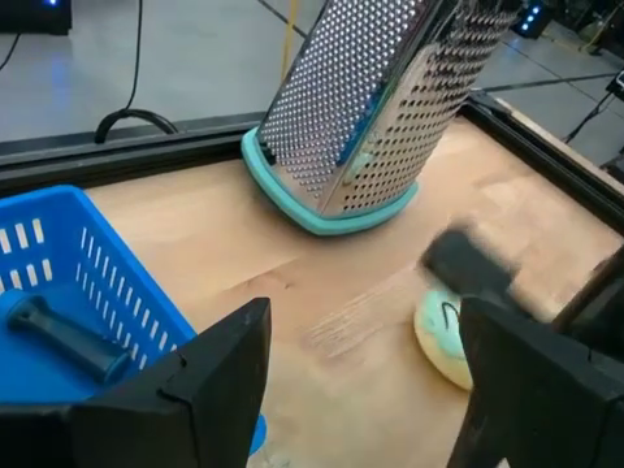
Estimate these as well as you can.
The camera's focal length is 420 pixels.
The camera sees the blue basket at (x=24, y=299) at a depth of 8 in.
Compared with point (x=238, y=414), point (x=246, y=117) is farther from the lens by 78 in.
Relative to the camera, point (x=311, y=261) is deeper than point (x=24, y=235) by 4 in.
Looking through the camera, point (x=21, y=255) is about 8 in away.
